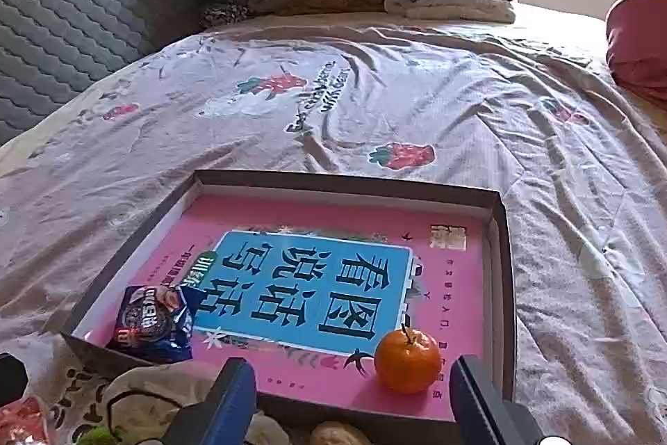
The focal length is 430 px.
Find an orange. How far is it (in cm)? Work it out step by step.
Position in the image: (408, 357)
Edges: (376, 349), (439, 371)
Size in the image = √((439 - 376)² + (371 - 349)²) = 67 px
Real size ≈ 3.8 cm
Distance = focal length × real size / size in the image = 430 × 3.8 / 67 = 24.4 cm
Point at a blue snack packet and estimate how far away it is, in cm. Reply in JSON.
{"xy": [153, 329], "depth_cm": 25.7}
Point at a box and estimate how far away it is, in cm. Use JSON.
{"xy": [308, 266], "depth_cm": 33.6}
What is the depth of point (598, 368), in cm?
24.7
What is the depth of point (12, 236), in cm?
38.1
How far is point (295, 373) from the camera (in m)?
0.261
